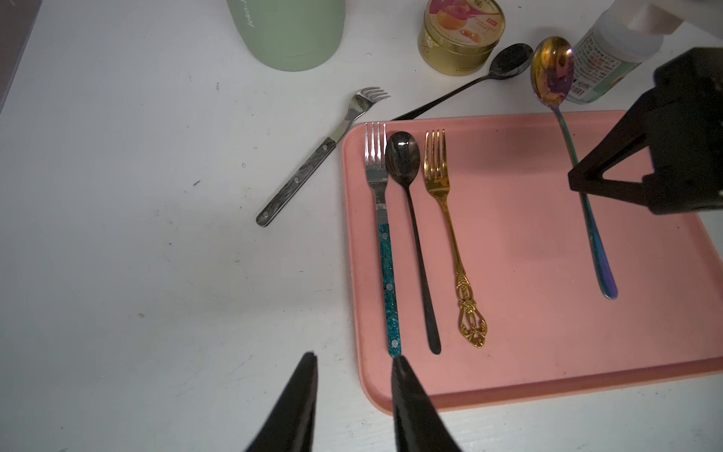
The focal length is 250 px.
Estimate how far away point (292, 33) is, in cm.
27.2
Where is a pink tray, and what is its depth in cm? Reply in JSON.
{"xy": [568, 341], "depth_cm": 23.9}
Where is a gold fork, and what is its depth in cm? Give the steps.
Position in the image: (473, 330)
Edge pixels: (429, 131), (476, 346)
Apparent size = √((476 - 429)² + (346 - 131)²) = 220 px
Actual size ≈ 21.7 cm
Distance = focal length × actual size / apparent size = 250 × 21.7 / 220 = 24.7 cm
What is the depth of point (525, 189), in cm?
28.4
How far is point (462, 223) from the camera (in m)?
0.27
